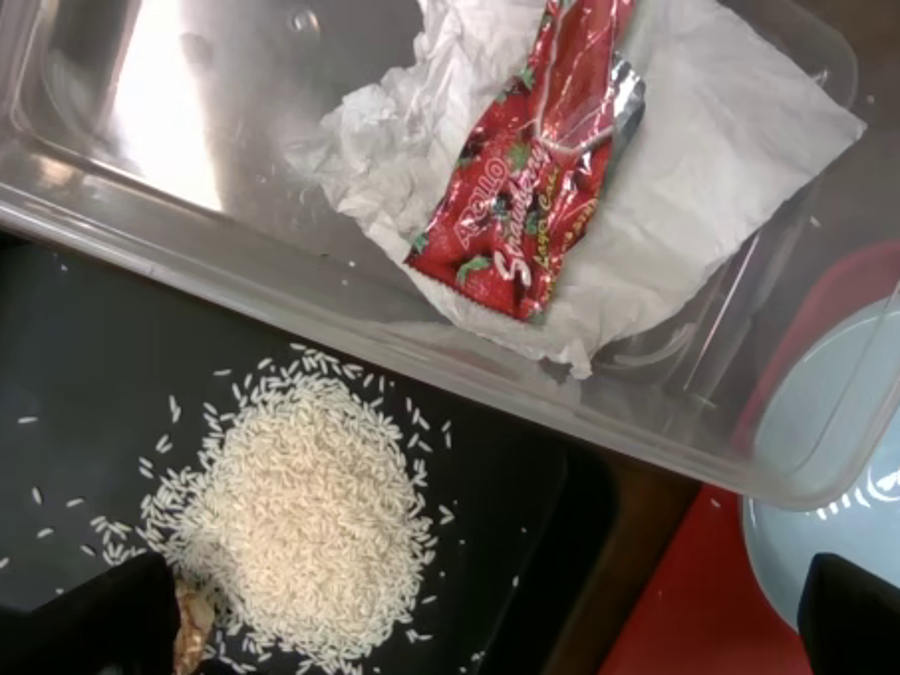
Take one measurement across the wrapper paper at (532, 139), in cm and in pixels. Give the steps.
Physical span ≈ 4.9 cm
Edge pixels: (484, 115), (604, 177)
Span in the image = √((604 − 484)² + (177 − 115)²) = 135 px
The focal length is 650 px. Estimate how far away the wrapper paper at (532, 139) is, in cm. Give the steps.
Distance = focal length × physical span / span in the image = 650 × 4.9 / 135 = 23.6 cm
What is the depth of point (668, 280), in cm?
27.0
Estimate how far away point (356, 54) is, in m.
0.247
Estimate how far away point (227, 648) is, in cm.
28.4
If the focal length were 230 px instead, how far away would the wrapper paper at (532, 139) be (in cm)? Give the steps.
Distance = focal length × physical span / span in the image = 230 × 4.9 / 135 = 8.3 cm
